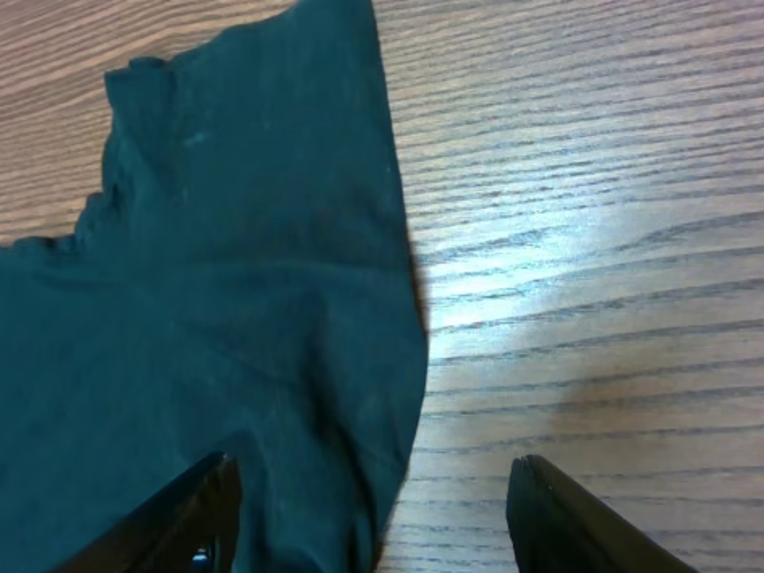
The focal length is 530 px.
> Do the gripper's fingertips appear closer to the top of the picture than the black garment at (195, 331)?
no
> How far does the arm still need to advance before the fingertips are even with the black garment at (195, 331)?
11.9 centimeters
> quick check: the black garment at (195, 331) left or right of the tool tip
left
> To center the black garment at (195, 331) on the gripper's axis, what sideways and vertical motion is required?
7.5 centimeters to the left, 3.5 centimeters down
